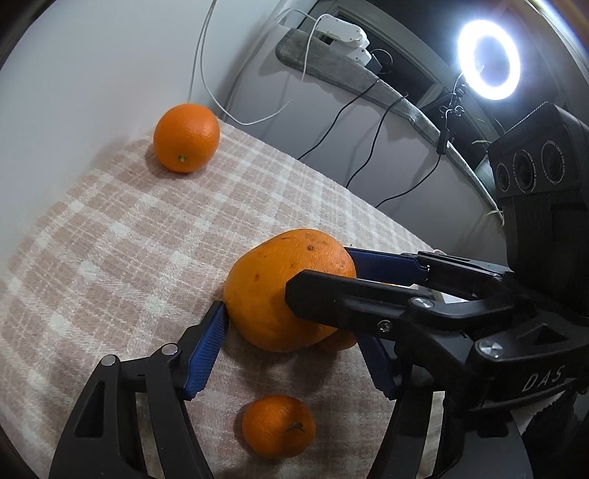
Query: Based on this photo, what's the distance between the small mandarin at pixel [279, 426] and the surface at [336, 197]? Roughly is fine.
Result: Roughly 28 centimeters
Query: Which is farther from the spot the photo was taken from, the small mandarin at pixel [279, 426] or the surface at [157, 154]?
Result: The surface at [157, 154]
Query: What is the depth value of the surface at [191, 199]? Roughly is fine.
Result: Roughly 18 centimeters
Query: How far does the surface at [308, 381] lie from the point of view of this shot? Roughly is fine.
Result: Roughly 13 centimeters
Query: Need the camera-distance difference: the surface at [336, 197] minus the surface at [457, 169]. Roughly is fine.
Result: Roughly -14 centimeters
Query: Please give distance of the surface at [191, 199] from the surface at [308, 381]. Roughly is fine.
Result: Roughly 17 centimeters
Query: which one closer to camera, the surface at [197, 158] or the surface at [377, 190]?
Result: The surface at [197, 158]
